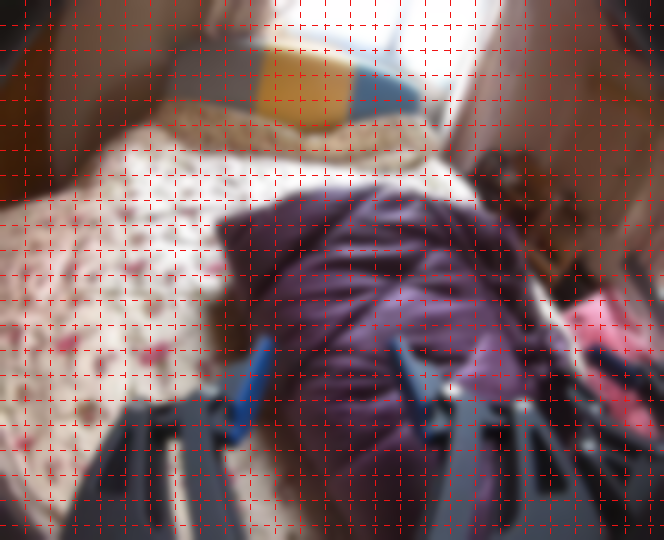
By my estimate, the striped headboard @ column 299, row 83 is 777 millimeters from the camera.
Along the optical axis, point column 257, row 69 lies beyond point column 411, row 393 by 612 millimeters.
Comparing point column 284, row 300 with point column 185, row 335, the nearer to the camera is point column 284, row 300.
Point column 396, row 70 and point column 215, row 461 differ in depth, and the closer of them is point column 215, row 461.
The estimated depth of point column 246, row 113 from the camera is 749 millimeters.
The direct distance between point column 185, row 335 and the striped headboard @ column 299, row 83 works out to 989 millimeters.
